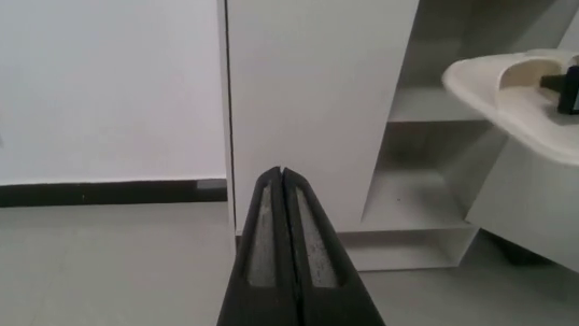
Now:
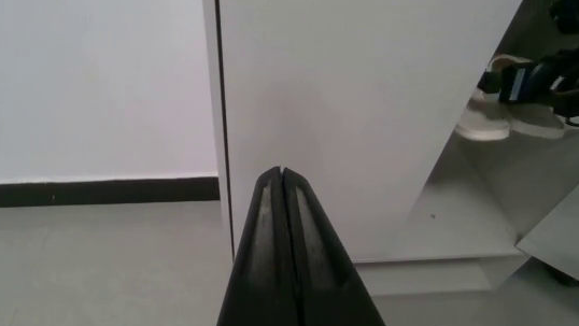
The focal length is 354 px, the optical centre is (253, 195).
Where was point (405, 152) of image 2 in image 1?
[358, 128]
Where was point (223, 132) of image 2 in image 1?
[230, 111]
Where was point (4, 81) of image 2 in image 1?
[59, 96]
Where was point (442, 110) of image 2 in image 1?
[379, 95]
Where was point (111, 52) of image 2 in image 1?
[143, 73]
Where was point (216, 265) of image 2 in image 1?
[221, 249]
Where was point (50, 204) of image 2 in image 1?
[80, 203]
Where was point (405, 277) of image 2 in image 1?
[379, 256]
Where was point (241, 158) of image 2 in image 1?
[242, 131]
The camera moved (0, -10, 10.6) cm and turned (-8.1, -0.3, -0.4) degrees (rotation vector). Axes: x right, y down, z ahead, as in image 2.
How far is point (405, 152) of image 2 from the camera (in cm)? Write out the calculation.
In image 1: (358, 128)
Lens distortion: small
Corrected for the turn = (358, 128) rotated by (8.1, 0.3, 0.4) degrees = (365, 75)
Disparity in y = 75 - 152 = -77 px
Pixels from centre = 75 - 195 = -120 px
Depth = (focal length × move down - pixels from centre × move ahead) / disparity = (354 × (-10) - (-120) × 10.6) / (-77) = (-3540 - (-1272)) / (-77) = -2268 / (-77) = 29.5 cm
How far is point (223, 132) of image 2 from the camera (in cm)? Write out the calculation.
In image 1: (230, 111)
Lens distortion: small
Corrected for the turn = (230, 111) rotated by (8.1, 0.3, 0.4) degrees = (232, 56)
Disparity in y = 56 - 132 = -76 px
Pixels from centre = 56 - 195 = -139 px
Depth = (focal length × move down - pixels from centre × move ahead) / disparity = (354 × (-10) - (-139) × 10.6) / (-76) = (-3540 - (-1473.4)) / (-76) = -2066.6 / (-76) = 27.2 cm
